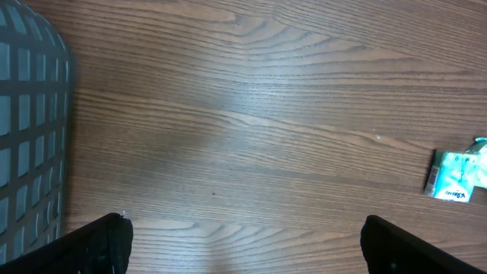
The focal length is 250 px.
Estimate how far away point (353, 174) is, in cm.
37.6
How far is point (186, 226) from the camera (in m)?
0.349
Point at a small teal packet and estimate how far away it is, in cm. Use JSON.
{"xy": [453, 178], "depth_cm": 37.1}
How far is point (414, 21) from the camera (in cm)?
34.6
